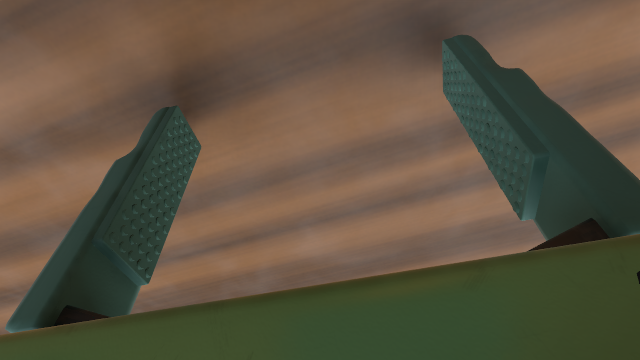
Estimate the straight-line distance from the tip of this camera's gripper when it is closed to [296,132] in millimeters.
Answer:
29

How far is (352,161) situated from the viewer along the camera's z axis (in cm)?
18.2

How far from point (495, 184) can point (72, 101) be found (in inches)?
8.40

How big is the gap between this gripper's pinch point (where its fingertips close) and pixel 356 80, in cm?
2.4

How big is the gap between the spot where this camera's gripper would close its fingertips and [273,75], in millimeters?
21

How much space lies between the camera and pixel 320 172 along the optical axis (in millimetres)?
186

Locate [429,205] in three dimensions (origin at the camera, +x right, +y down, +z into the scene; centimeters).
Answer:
(6.4, 1.5, 20.5)

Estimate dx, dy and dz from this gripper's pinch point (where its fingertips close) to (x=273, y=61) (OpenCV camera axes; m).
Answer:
(-0.015, -0.016, 0.003)

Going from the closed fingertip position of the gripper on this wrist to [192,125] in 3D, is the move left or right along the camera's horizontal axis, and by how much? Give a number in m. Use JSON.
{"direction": "left", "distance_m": 0.056}

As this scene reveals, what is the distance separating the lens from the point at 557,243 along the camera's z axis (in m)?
0.063

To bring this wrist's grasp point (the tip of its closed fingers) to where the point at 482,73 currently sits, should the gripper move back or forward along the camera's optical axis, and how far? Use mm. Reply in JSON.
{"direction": "back", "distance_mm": 38}

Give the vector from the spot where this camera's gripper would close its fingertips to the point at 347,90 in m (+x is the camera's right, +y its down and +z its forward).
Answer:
(0.016, -0.007, 0.013)

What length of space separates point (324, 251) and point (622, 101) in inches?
6.85

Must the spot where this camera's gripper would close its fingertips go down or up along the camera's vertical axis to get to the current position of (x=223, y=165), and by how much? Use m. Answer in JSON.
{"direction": "down", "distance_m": 0.025}

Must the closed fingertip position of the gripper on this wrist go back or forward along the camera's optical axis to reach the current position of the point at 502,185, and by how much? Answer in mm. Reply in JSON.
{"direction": "back", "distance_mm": 47}

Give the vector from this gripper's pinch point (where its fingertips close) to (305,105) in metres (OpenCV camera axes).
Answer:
(-0.003, -0.001, 0.017)

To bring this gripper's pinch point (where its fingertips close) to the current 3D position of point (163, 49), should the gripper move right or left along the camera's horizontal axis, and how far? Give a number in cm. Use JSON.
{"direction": "left", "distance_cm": 5.9}

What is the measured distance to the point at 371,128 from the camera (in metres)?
0.169

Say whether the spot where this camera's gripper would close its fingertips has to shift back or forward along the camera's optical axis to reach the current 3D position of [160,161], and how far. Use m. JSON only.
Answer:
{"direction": "back", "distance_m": 0.019}
